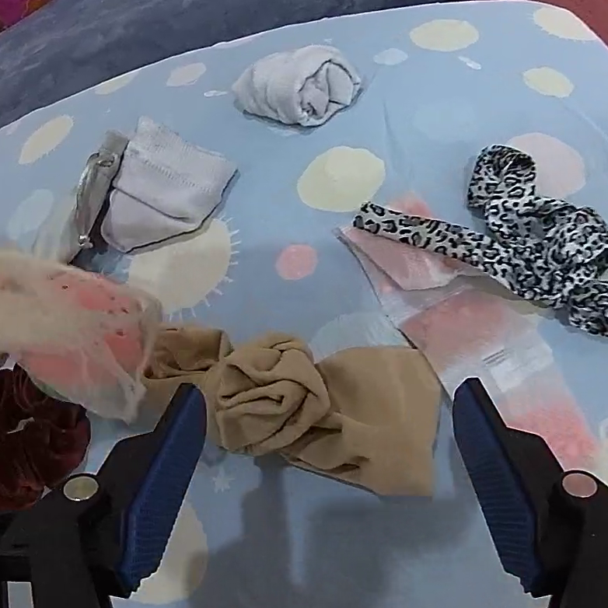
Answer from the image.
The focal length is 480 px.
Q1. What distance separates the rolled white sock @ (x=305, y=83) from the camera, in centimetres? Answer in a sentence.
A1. From the lens, the rolled white sock @ (x=305, y=83) is about 25.1 cm away.

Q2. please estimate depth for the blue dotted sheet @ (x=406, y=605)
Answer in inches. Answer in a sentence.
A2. The blue dotted sheet @ (x=406, y=605) sits 5.2 in from the camera.

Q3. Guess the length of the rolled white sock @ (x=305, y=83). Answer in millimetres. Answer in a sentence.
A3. The estimated length of the rolled white sock @ (x=305, y=83) is 78 mm.

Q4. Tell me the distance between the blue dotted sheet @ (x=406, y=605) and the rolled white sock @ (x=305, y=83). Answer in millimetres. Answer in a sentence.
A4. The vector from the blue dotted sheet @ (x=406, y=605) to the rolled white sock @ (x=305, y=83) has a length of 249 mm.

